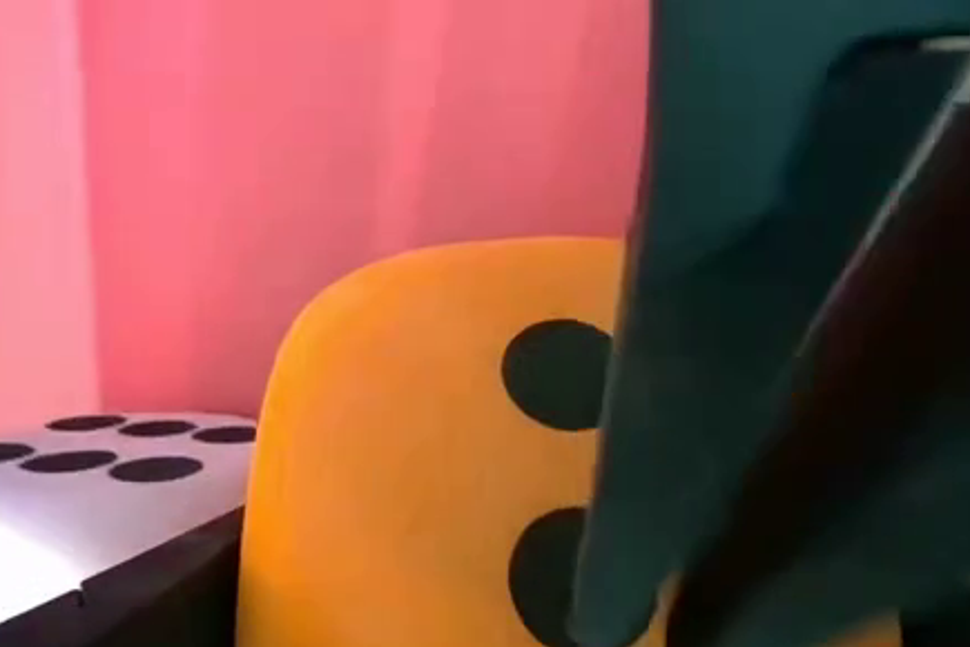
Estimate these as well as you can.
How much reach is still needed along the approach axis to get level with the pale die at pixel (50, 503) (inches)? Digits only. 0.7
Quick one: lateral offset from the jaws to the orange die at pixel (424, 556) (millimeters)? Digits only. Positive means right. -16
